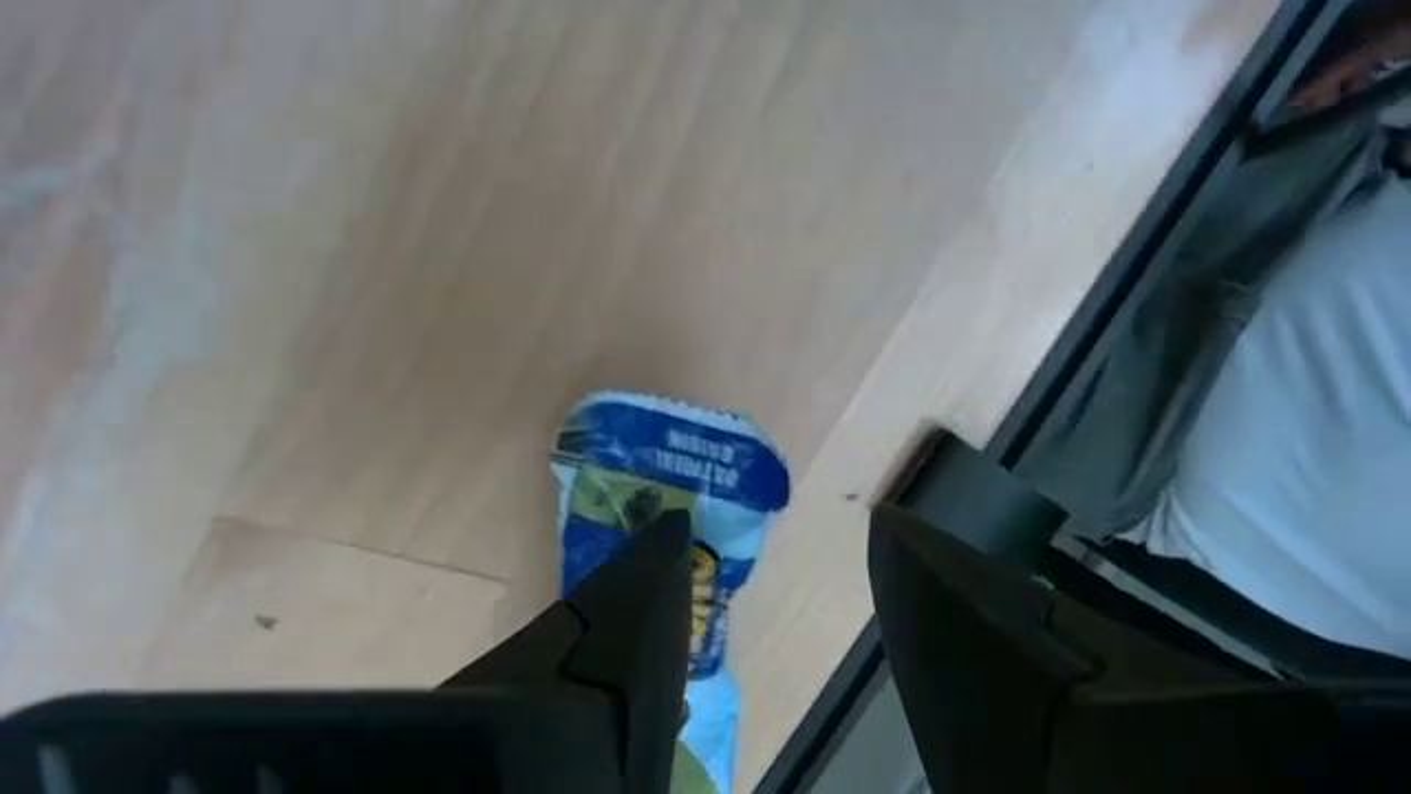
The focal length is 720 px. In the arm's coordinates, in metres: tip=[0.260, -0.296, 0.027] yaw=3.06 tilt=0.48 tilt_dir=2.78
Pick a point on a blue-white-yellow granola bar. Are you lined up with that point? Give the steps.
Blue-white-yellow granola bar: at (662, 470)
Spot straight below the gripper: (774, 525)
Gap right in the image ≈ -0.015 m
Gap up in the image ≈ 0.011 m
Image right, in the arm's axes = (cos(yaw), sin(yaw)) = (cos(3.06), sin(3.06)) = (-0.997, 0.082)
Image up, in the arm's axes = (-sin(yaw), cos(yaw)) = (-0.082, -0.997)
Move = gap right * image right + gap up * image up = -0.015 * (-0.997, 0.082) + 0.011 * (-0.082, -0.997) = (0.014, -0.012) m
Target = tip + move = (0.260, -0.296) + (0.014, -0.012) = (0.274, -0.308) m
Length of the move = sqrt(0.014^2 + (-0.012)^2) = 0.018 m
Lined up (within 0.02 m)? 0.018 < 0.02, so yes
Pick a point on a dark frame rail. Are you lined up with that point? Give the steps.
Dark frame rail: at (1147, 243)
Spot straight below the gripper: (774, 525)
Gap right in the image ≈ 0.103 m
Gap up in the image ≈ 0.027 m
Image right, in the arm's axes = (cos(yaw), sin(yaw)) = (cos(3.06), sin(3.06)) = (-0.997, 0.082)
Image up, in the arm's axes = (-sin(yaw), cos(yaw)) = (-0.082, -0.997)
Move = gap right * image right + gap up * image up = 0.103 * (-0.997, 0.082) + 0.027 * (-0.082, -0.997) = (-0.105, -0.018) m
Target = tip + move = (0.260, -0.296) + (-0.105, -0.018) = (0.155, -0.314) m
Length of the move = sqrt((-0.105)^2 + (-0.018)^2) = 0.107 m
Lined up (within 0.02 m)? 0.107 >= 0.02, so no
